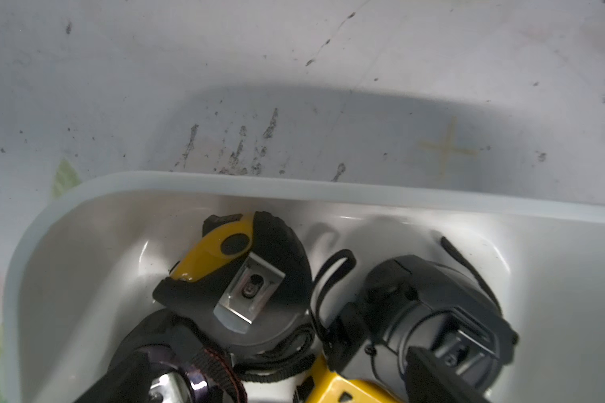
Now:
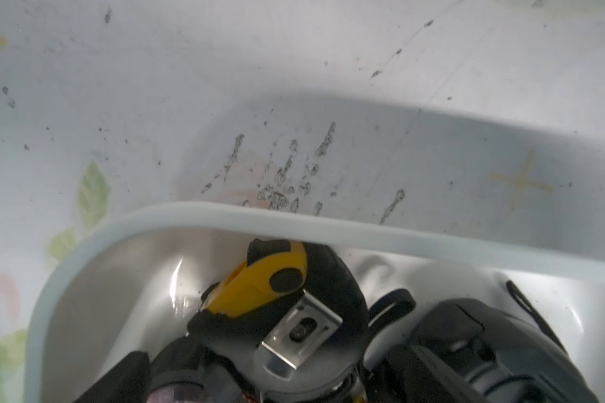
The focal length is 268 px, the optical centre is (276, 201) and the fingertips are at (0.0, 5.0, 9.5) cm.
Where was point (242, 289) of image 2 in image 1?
[198, 256]
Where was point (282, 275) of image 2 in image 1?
[231, 240]
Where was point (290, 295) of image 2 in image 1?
[239, 257]
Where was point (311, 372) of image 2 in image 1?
[264, 325]
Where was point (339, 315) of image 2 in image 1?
[281, 271]
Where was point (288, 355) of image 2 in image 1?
[242, 311]
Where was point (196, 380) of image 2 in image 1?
[163, 341]
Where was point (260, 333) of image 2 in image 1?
[216, 293]
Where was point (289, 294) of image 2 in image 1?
[238, 257]
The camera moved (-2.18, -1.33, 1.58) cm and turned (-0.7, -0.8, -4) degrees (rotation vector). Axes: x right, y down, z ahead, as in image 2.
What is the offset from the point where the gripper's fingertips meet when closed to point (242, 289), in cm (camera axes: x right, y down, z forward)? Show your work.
In image 1: (198, 256)
Lens distortion: small
With the camera's turn undone = (198, 256) rotated by (0.7, 0.8, 4) degrees = (199, 247)
Disparity in x = 199 − 242 = -43 px
Pixels from centre = 199 − 276 = -77 px
Depth = (focal length × move right − pixels from centre × move ahead) ÷ disparity = (268 × (-2.18) − (-77) × 1.58) ÷ (-43) = (-584.24 − (-121.66)) ÷ (-43) = -462.58 ÷ (-43) = 10.8 cm
Right of the camera ≈ -1.4 cm
Down from the camera ≈ 3.3 cm
Offset = (right, down, depth) − fingertips = (-1.4, 3.3, 10.8) − (0.0, 5.0, 9.5) = (-1.4, -1.7, 1.3) cm
Between the fingers? no
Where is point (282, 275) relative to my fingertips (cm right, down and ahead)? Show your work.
In image 1: (231, 240)
Lens distortion: small
With the camera's turn undone = (231, 240) rotated by (0.7, 0.8, 4) degrees = (232, 233)
Disparity in x = 232 − 282 = -50 px
Pixels from centre = 232 − 276 = -44 px
Depth = (focal length × move right − pixels from centre × move ahead) ÷ disparity = (268 × (-2.18) − (-44) × 1.58) ÷ (-50) = (-584.24 − (-69.52)) ÷ (-50) = -514.72 ÷ (-50) = 10.3 cm
Right of the camera = (x − centre x) × depth ÷ focal length = (282 − 276) × 10.3 ÷ 268 = 0.2 cm
Down from the camera = (y − centre y) × depth ÷ focal length = (275 − 201) × 10.3 ÷ 268 = 2.8 cm
Offset = (right, down, depth) − fingertips = (0.2, 2.8, 10.3) − (0.0, 5.0, 9.5) = (0.2, -2.2, 0.8) cm
Between the fingers? no
